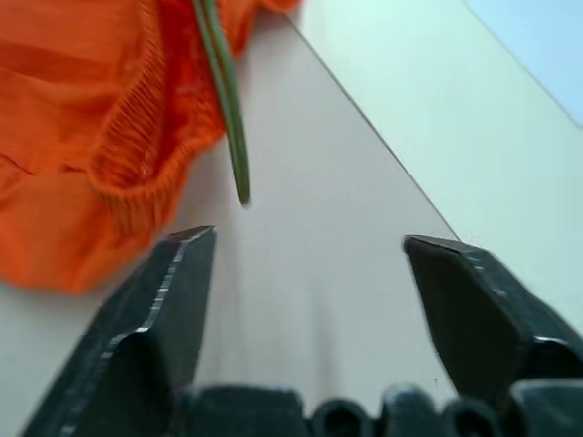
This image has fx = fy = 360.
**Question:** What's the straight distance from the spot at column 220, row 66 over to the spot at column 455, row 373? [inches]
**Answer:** About 4.8 inches.

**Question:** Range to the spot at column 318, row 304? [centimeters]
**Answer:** It's roughly 17.8 centimeters from the lens.

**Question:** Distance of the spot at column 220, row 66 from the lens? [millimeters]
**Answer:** 133 millimeters, roughly.

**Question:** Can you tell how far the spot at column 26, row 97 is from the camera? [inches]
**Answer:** 6.7 inches, roughly.

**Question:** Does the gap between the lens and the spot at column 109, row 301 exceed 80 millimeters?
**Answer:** Nope.

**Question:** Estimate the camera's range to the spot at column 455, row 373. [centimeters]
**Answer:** That's 7.4 centimeters.

